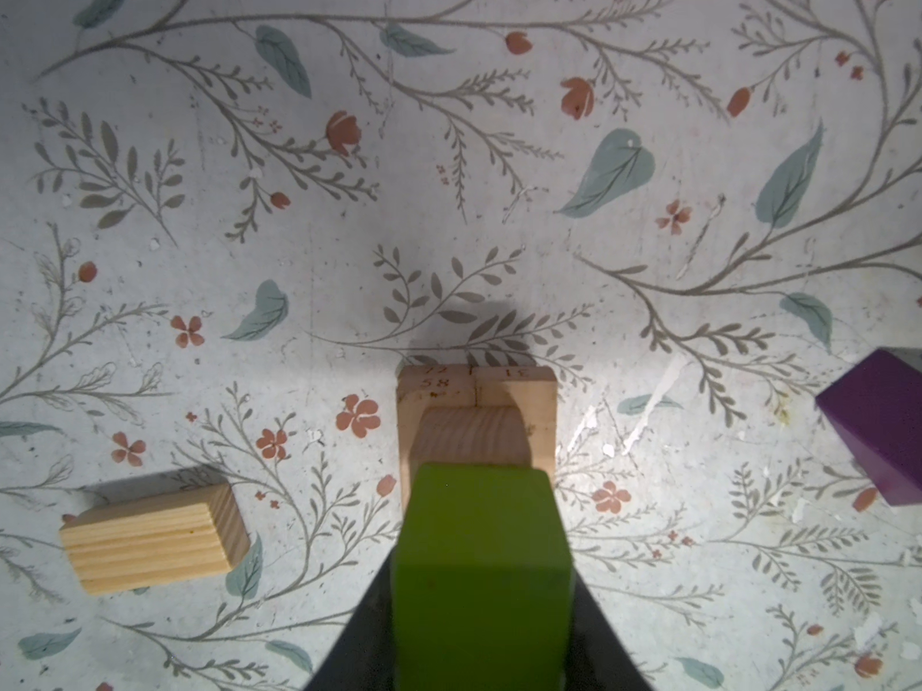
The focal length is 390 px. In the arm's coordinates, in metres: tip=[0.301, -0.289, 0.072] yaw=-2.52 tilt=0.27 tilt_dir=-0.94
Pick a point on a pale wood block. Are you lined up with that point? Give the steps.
Pale wood block: pixel (165, 538)
Where the gripper would land: (471, 452)
Gap right in the image ≈ -0.116 m
Gap up in the image ≈ -0.028 m
Image right, in the arm's axes = (cos(yaw), sin(yaw)) = (cos(-2.52), sin(-2.52)) = (-0.813, -0.582)
Image up, in the arm's axes = (-sin(yaw), cos(yaw)) = (0.582, -0.813)
Move = gap right · image right + gap up · image up = -0.116 · (-0.813, -0.582) + (-0.028) · (0.582, -0.813) = (0.078, 0.090) m
New position = tip + move = (0.301, -0.289) + (0.078, 0.090) = (0.379, -0.199) m
Length of the move = √(0.078² + 0.090²) = 0.119 m
Lined up (within 0.02 m)? 0.119 ≥ 0.02, so no
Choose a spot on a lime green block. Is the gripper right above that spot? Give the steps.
Lime green block: pixel (483, 574)
Where the gripper would land: (471, 452)
Gap right in the image ≈ 0.002 m
Gap up in the image ≈ 0.022 m (measured parallel to the ground, though from here the point appears below the landing spot)
Image right, in the arm's axes = (cos(yaw), sin(yaw)) = (cos(-2.52), sin(-2.52)) = (-0.813, -0.582)
Image up, in the arm's axes = (-sin(yaw), cos(yaw)) = (0.582, -0.813)
Move = gap right · image right + gap up · image up = 0.002 · (-0.813, -0.582) + 0.022 · (0.582, -0.813) = (0.011, -0.019) m
New position = tip + move = (0.301, -0.289) + (0.011, -0.019) = (0.312, -0.308) m
Length of the move = √(0.011² + (-0.019)²) = 0.022 m
Lined up (within 0.02 m)? 0.022 ≥ 0.02, so no
